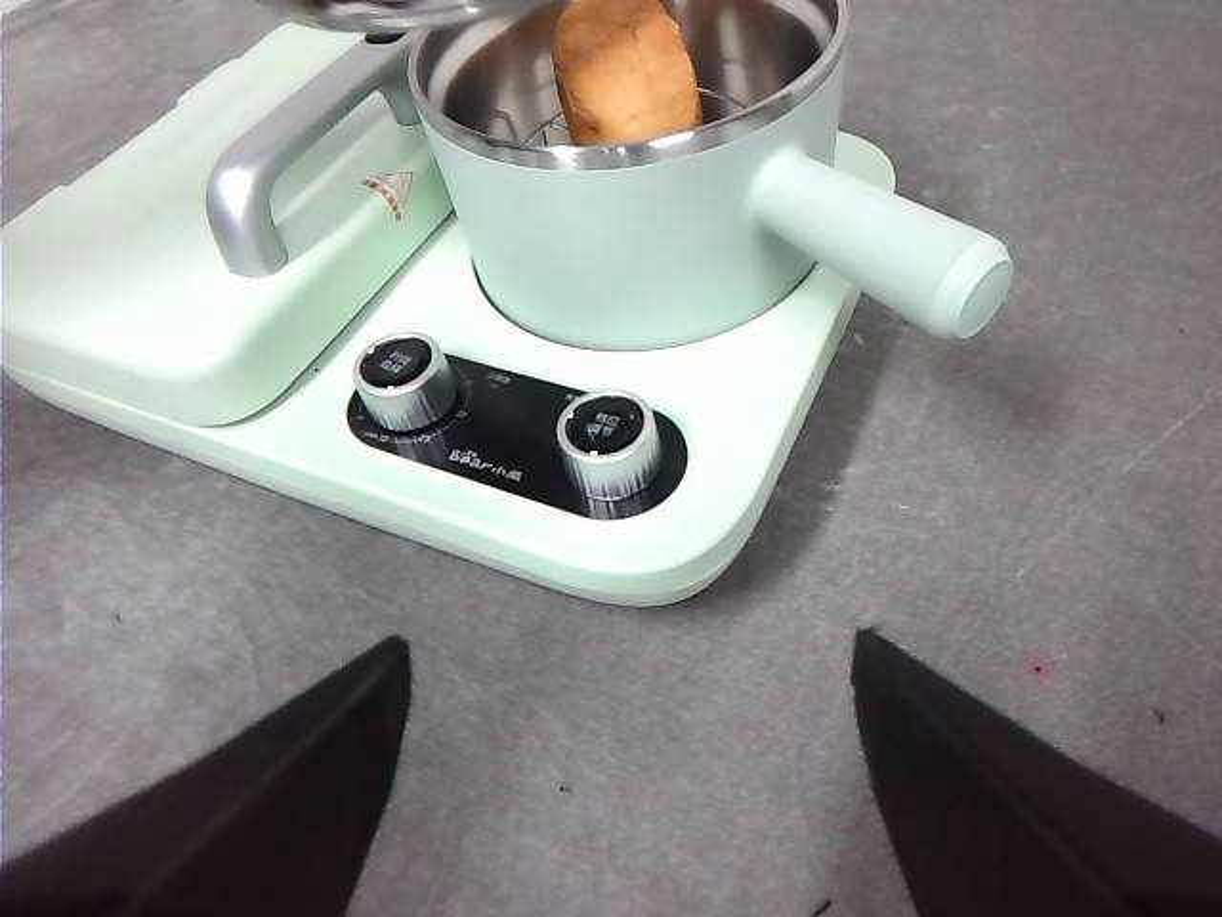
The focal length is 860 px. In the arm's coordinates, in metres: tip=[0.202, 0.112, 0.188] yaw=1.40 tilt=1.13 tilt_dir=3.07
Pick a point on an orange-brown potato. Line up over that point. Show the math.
Orange-brown potato: at (625, 71)
Going straight down, the gripper lands: below the image
Offset right in the image ≈ -0.008 m
Offset up in the image ≈ 0.250 m
Image right, in the arm's axes = (cos(yaw), sin(yaw)) = (cos(1.40), sin(1.40)) = (0.170, 0.985)
Image up, in the arm's axes = (-sin(yaw), cos(yaw)) = (-0.985, 0.170)
Move = offset right * image right + offset up * image up = -0.008 * (0.170, 0.985) + 0.250 * (-0.985, 0.170) = (-0.248, 0.035) m
Goal = tip + move = (0.202, 0.112) + (-0.248, 0.035) = (-0.046, 0.147) m
Length of the move = sqrt((-0.248)^2 + 0.035^2) = 0.250 m
Already lined up (within 0.02 m)? 0.250 >= 0.02, so no
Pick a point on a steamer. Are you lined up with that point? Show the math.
Steamer: at (640, 213)
Going straight down, the gripper lands: below the image
Offset right in the image ≈ -0.005 m
Offset up in the image ≈ 0.188 m
Image right, in the arm's axes = (cos(yaw), sin(yaw)) = (cos(1.40), sin(1.40)) = (0.170, 0.985)
Image up, in the arm's axes = (-sin(yaw), cos(yaw)) = (-0.985, 0.170)
Move = offset right * image right + offset up * image up = -0.005 * (0.170, 0.985) + 0.188 * (-0.985, 0.170) = (-0.186, 0.027) m
Goal = tip + move = (0.202, 0.112) + (-0.186, 0.027) = (0.016, 0.139) m
Length of the move = sqrt((-0.186)^2 + 0.027^2) = 0.188 m
Lined up (within 0.02 m)? 0.188 >= 0.02, so no
